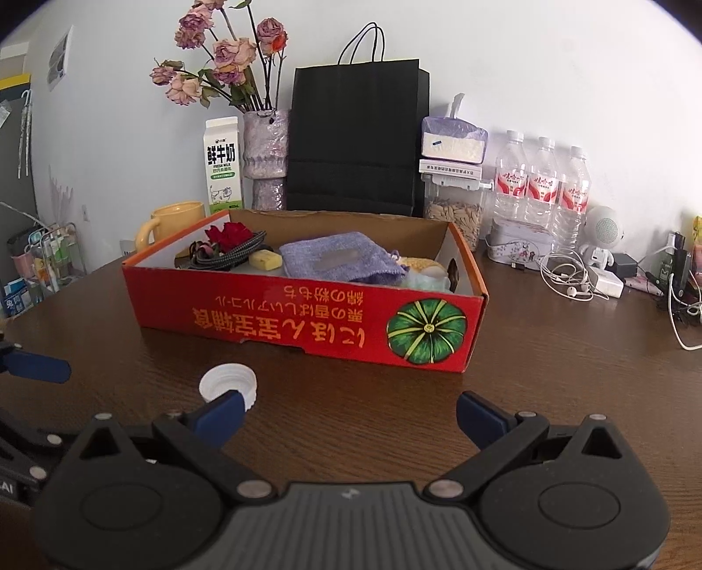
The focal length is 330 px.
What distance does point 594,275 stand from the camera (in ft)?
1.375

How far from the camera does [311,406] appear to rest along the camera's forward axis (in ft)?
0.729

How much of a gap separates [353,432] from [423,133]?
0.453 m

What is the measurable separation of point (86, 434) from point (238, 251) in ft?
0.880

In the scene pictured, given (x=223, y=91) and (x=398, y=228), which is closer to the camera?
(x=398, y=228)

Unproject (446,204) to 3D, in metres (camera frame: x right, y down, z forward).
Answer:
(0.158, -0.188, 0.507)

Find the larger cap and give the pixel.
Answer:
(228, 386)

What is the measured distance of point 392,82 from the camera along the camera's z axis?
444mm

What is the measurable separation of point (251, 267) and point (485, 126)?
511mm

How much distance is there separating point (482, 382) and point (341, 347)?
119 millimetres

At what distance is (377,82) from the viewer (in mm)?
456

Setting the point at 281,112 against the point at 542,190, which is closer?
the point at 542,190

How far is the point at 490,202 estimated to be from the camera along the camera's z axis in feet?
1.721

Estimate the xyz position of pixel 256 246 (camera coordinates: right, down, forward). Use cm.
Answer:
(-9.8, -7.3, 32.1)

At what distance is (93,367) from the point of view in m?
0.235

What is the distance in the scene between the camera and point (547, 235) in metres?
0.451

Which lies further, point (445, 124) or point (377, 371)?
point (445, 124)

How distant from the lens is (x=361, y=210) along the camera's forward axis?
0.574 metres
